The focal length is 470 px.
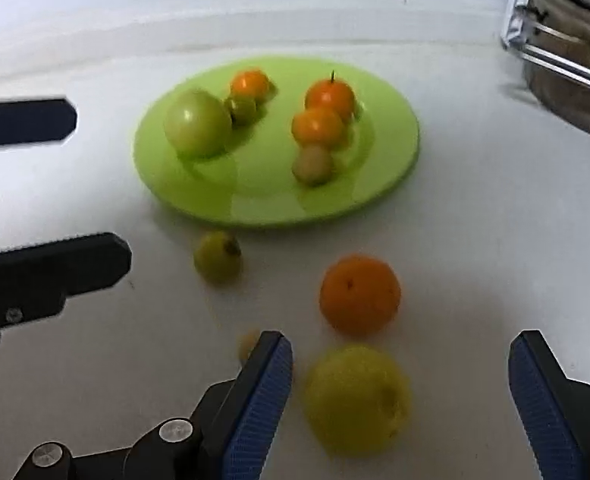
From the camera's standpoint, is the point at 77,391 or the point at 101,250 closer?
the point at 101,250

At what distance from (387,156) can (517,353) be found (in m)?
0.237

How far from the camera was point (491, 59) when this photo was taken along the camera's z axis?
470 millimetres

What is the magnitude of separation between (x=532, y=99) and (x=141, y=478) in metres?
0.468

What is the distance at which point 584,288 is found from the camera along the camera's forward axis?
0.835 ft

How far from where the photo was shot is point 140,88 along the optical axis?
436 mm

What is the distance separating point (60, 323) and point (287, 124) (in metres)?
0.230

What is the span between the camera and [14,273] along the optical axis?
10.2 centimetres

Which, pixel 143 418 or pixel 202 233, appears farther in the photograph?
pixel 202 233

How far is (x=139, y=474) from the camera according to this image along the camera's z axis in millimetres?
72

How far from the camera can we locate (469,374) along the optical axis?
0.224m

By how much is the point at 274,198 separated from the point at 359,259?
0.091 metres

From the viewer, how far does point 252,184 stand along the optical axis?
324 mm

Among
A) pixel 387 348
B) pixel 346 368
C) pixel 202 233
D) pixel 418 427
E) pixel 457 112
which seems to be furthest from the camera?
pixel 457 112

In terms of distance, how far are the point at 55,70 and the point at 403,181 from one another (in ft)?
1.428

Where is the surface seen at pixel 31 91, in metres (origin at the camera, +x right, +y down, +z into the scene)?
(-0.311, -0.158, 0.456)

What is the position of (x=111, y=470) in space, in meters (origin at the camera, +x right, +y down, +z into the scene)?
(-0.038, 0.044, 0.078)

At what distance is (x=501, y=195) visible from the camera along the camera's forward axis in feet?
1.034

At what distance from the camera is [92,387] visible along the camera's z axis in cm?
22.8

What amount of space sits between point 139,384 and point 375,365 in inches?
4.98

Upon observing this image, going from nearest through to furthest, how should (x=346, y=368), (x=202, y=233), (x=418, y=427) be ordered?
(x=346, y=368)
(x=418, y=427)
(x=202, y=233)

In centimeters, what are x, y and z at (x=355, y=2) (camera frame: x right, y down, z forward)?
(5.7, -26.0, 46.4)

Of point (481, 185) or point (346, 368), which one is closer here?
point (346, 368)
